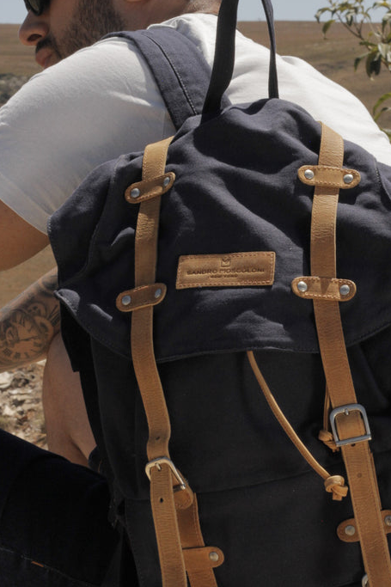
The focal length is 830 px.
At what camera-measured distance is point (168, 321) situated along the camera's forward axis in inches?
41.9

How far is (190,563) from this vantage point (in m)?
1.07

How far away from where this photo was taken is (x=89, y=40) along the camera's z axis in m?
1.67

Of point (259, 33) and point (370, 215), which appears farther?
point (259, 33)

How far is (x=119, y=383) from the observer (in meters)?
1.11

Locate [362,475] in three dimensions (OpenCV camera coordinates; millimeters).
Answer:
(212, 232, 1038)

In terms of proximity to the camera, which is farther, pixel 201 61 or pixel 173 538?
pixel 201 61

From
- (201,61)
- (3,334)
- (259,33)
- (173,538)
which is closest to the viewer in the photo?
(173,538)

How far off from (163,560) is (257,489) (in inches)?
5.9

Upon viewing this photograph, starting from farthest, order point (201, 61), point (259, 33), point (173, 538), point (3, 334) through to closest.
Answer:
point (259, 33) > point (3, 334) > point (201, 61) > point (173, 538)

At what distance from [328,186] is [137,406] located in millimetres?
383

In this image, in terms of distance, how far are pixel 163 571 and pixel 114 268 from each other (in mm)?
402

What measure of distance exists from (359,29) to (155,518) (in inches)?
136

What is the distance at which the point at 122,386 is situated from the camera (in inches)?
43.5

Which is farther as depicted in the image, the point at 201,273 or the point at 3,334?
the point at 3,334

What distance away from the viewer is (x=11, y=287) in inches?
525

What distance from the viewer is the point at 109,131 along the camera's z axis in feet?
4.15

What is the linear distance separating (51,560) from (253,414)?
18.1 inches

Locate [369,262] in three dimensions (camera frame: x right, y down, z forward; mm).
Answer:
(226, -40, 1075)

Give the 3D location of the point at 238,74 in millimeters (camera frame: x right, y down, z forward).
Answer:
(70, -353, 1349)

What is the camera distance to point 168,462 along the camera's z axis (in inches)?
40.3

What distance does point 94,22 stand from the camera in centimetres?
166

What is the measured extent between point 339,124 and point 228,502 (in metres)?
0.63
